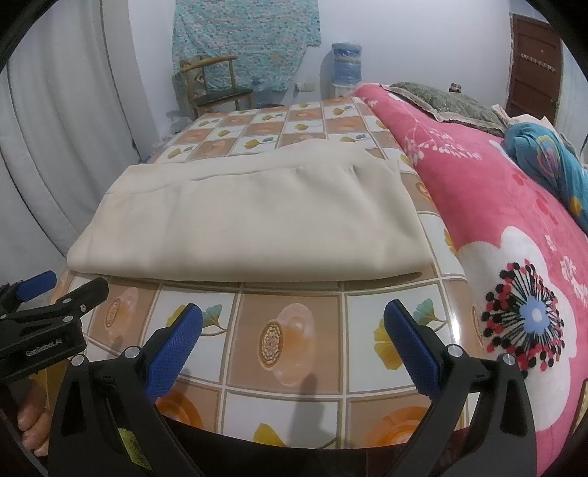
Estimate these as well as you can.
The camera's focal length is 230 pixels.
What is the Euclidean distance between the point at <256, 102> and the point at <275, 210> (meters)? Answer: 1.969 m
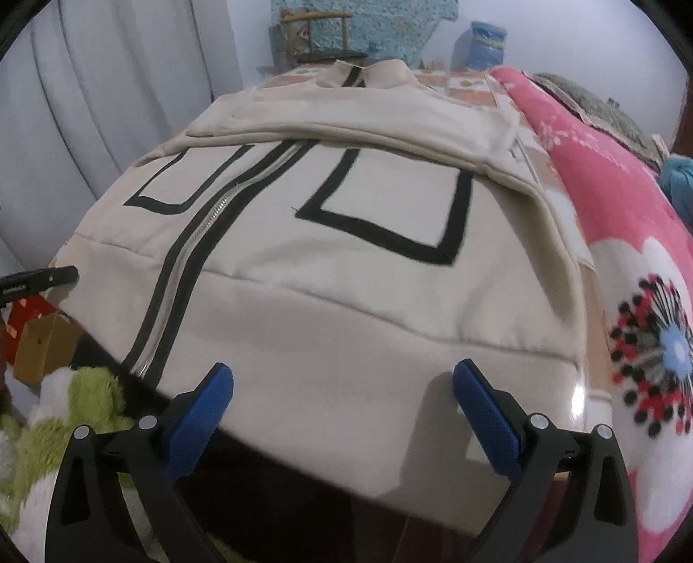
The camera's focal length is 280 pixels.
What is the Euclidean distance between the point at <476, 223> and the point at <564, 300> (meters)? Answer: 0.088 m
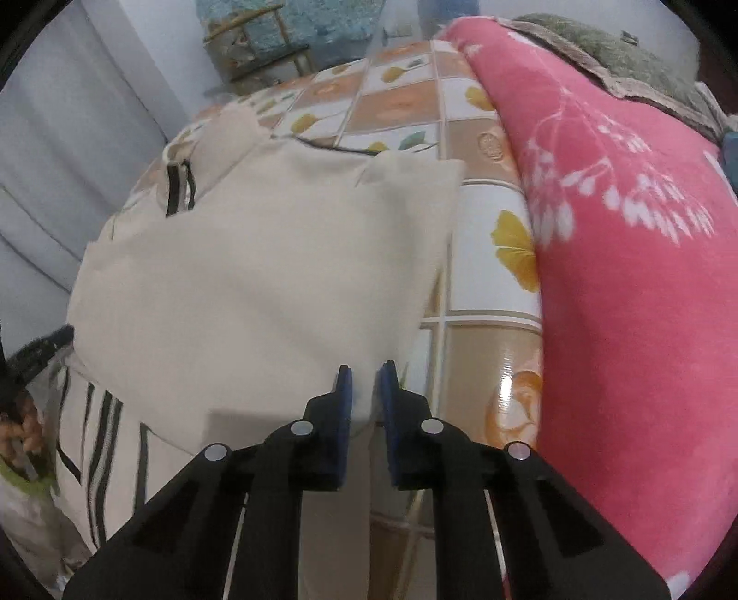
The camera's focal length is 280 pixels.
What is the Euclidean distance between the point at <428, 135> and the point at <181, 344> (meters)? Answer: 0.243 m
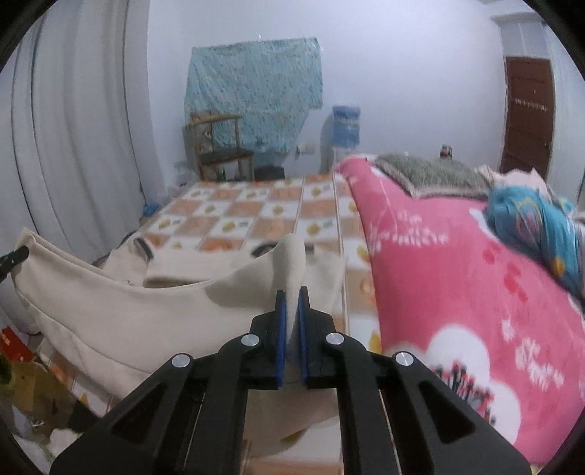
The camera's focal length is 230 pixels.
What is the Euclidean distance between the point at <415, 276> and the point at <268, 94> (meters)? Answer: 2.073 m
